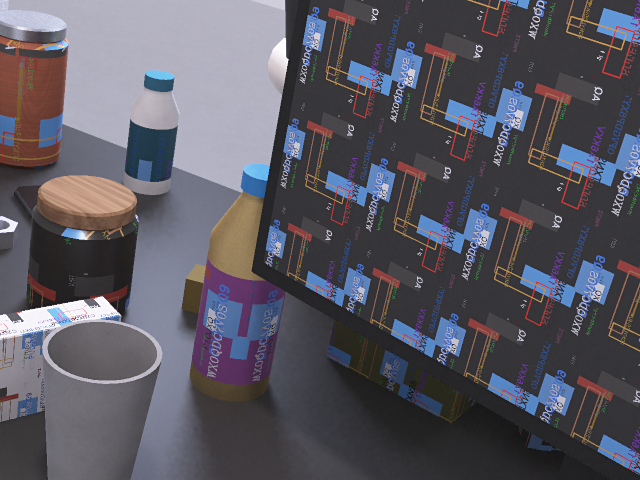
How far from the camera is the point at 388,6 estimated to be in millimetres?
539

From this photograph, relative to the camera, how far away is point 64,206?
750mm

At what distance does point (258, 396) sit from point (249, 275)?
0.109 meters

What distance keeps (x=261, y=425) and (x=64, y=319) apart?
160mm

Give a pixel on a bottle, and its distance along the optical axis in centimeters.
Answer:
[237, 304], 70.0 centimeters

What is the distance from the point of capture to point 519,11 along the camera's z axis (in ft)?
1.611

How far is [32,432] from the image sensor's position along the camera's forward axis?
66.1 cm

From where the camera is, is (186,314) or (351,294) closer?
(351,294)

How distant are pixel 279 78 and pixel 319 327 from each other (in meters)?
0.253

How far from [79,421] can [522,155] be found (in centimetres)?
28.6

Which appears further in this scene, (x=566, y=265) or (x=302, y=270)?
(x=302, y=270)

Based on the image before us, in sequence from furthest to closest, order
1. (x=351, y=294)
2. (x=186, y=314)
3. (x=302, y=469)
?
(x=186, y=314), (x=302, y=469), (x=351, y=294)

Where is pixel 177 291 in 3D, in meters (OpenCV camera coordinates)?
(-0.125, 0.045, 0.868)

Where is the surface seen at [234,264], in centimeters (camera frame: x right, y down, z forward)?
(-5.9, 1.7, 68.8)

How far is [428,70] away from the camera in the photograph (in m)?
0.532

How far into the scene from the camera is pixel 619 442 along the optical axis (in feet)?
1.668

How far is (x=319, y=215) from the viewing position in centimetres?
60.4

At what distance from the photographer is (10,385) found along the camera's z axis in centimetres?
65.5
